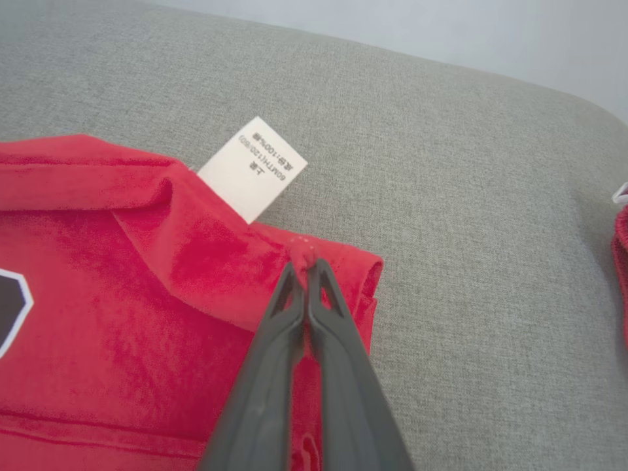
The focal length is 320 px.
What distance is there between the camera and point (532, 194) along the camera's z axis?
22.0 centimetres

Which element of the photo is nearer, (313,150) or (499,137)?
(313,150)

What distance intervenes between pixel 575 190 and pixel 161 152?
28.4 centimetres

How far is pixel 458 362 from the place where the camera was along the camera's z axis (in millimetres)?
147

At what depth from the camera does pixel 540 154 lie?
251 mm

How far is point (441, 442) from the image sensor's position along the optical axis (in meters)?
0.129

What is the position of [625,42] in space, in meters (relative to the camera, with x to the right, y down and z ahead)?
(0.413, -0.256, 0.417)

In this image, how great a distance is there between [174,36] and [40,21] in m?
0.106

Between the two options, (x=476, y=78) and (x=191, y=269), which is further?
(x=476, y=78)

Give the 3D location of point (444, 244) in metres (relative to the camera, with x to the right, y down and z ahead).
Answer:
(0.074, 0.005, 0.182)

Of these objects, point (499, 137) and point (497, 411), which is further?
point (499, 137)

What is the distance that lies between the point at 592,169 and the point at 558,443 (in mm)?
222

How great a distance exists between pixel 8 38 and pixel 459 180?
0.340 m

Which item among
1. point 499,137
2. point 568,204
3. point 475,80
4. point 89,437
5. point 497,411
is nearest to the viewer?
point 89,437

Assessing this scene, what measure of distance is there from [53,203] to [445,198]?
0.686 feet

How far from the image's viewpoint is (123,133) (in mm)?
194

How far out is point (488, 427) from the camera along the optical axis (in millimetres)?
134

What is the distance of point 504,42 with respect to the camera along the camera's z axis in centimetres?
44.2

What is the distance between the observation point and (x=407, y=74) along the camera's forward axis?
0.290 metres

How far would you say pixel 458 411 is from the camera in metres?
0.136

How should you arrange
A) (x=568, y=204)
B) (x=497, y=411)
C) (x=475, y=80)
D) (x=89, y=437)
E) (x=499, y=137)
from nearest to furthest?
(x=89, y=437) < (x=497, y=411) < (x=568, y=204) < (x=499, y=137) < (x=475, y=80)

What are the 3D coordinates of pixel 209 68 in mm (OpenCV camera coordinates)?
(-77, -123, 247)
